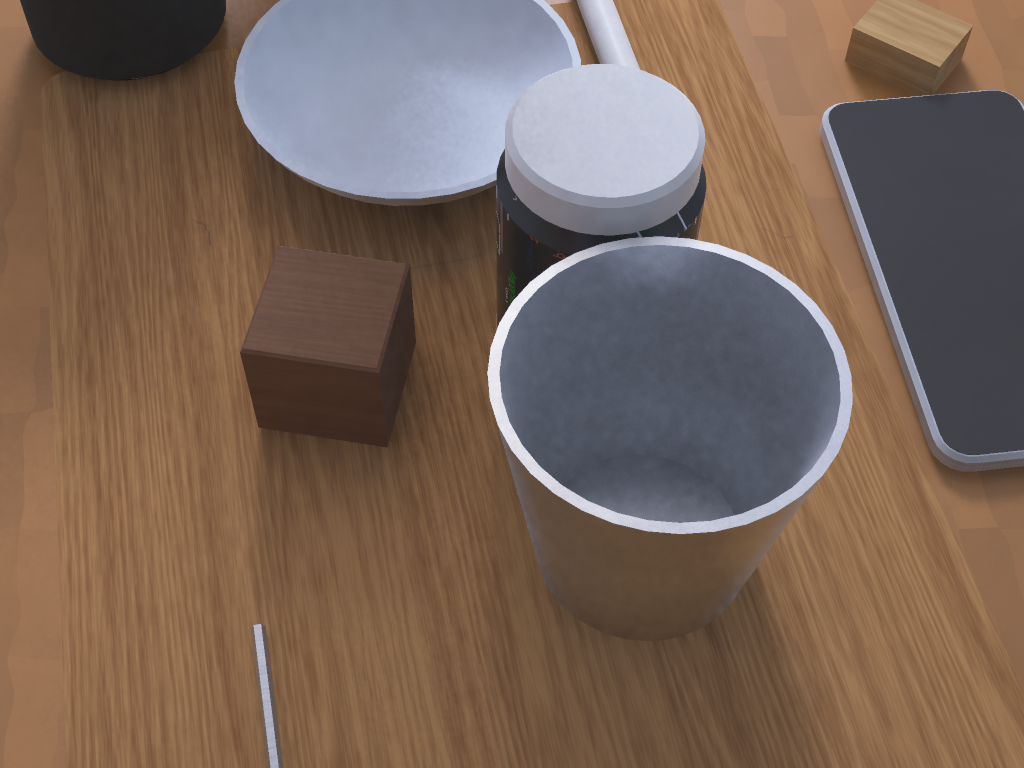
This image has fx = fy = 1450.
Which one is less deep in the scene, the phone at x=944, y=257 or the cube at x=330, y=345? Reply in plain English.
In this photo, of the phone at x=944, y=257 and the cube at x=330, y=345, the one closer to the camera is the cube.

Kindly provide the distance between the cube at x=330, y=345 and the block at x=908, y=44. In cm, please. Roughly is fine. Reply in plain English.
The actual distance between the cube at x=330, y=345 and the block at x=908, y=44 is close to 26 centimeters.

Would you say the surface at x=359, y=275 or the bowl at x=395, y=90 is farther from the camera? Reply in plain English.
Between the surface at x=359, y=275 and the bowl at x=395, y=90, the greater distance from the camera belongs to the bowl at x=395, y=90.

distance from camera to the block at x=908, y=44 in cm? Roughly is fine. Reply in plain English.
Judging by eye, the block at x=908, y=44 is 54 centimeters from the camera.

